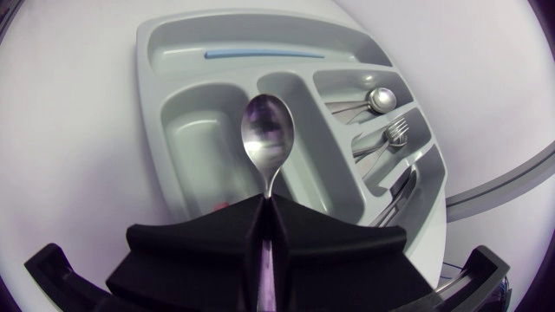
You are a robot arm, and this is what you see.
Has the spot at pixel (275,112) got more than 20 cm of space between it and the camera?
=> no
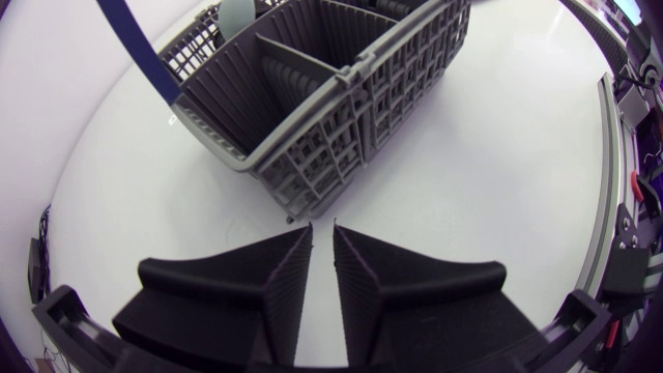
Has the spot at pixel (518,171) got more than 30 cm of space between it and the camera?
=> no
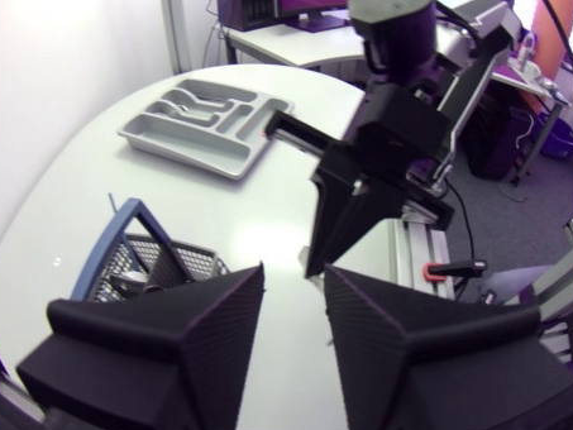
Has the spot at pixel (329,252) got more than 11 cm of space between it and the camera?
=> yes
